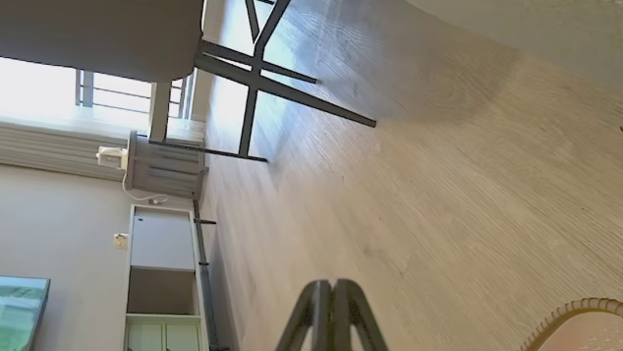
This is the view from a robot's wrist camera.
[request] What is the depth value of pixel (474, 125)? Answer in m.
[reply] 0.79 metres
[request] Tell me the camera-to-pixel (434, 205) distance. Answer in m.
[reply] 0.86 metres
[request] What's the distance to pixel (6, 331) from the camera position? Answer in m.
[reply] 2.19 metres
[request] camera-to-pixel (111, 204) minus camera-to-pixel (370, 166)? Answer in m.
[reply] 2.42 metres
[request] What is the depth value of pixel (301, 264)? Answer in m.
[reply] 1.53 metres
